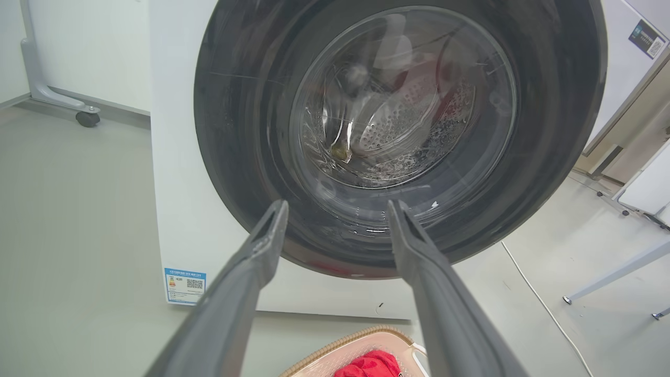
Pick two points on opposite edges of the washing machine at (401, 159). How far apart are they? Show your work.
Physical span ≈ 55.8 cm
Endpoints: (154, 159), (576, 159)
Span in the image = 576 − 154 = 422 px
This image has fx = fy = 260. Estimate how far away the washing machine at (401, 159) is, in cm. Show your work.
Distance from the camera = focal length × physical span / span in the image = 260 × 55.8 / 422 = 34.4 cm
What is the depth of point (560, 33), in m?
0.24
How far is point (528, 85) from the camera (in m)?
0.29
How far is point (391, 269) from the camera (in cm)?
43.9
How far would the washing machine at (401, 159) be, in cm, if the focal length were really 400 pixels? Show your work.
Distance from the camera = focal length × physical span / span in the image = 400 × 55.8 / 422 = 52.9 cm
